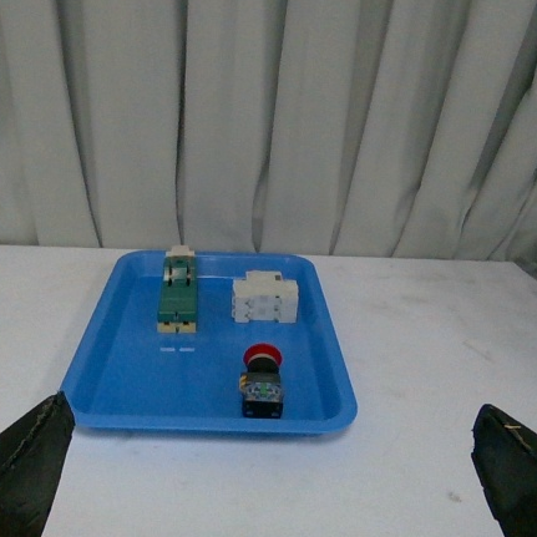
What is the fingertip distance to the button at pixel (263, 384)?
35.2 cm
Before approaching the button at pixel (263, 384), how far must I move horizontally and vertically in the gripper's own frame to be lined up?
right by 3.1 cm; down by 22.4 cm
